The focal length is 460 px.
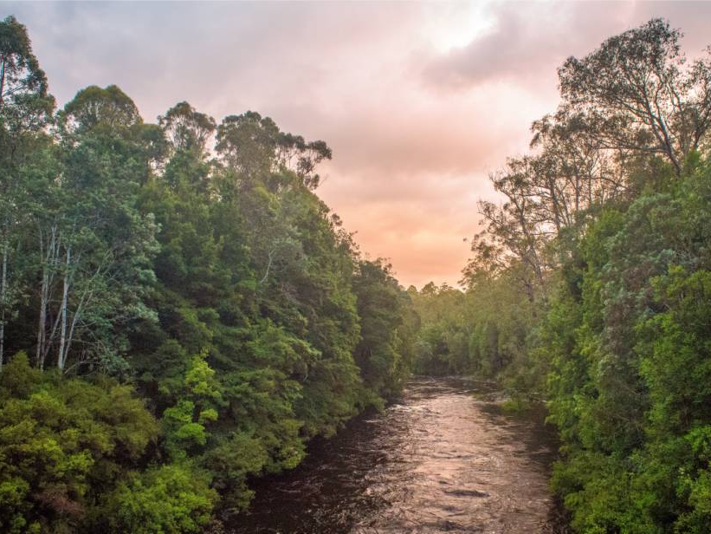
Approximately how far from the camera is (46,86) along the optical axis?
20.2m

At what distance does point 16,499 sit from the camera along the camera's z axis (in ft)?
34.9

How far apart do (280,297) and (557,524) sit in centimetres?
1943

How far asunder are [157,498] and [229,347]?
9086 millimetres

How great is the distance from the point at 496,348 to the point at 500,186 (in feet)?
123

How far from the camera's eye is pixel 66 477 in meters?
12.0

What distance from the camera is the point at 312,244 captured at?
35069 millimetres

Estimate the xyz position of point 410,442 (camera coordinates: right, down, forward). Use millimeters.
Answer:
(3035, 9688, 25177)

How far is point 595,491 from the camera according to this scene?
537 inches

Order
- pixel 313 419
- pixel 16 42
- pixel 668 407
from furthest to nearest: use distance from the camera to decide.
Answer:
pixel 313 419, pixel 16 42, pixel 668 407

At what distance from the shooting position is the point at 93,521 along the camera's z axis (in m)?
12.8

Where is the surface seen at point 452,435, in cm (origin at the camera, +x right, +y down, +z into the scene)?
(565, 977, 2635)

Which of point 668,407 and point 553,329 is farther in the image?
point 553,329

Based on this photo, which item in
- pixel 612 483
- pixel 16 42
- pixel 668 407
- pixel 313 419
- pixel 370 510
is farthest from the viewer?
pixel 313 419

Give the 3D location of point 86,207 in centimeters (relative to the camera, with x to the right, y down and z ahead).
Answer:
(-983, -217, 1708)

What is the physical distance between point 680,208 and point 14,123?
916 inches

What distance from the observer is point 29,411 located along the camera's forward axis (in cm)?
1242

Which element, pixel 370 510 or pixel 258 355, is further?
pixel 258 355

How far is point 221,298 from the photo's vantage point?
77.7ft

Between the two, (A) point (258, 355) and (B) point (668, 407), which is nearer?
(B) point (668, 407)

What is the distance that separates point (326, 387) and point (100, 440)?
16.6 metres

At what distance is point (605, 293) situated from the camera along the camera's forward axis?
645 inches

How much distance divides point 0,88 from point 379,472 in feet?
78.1
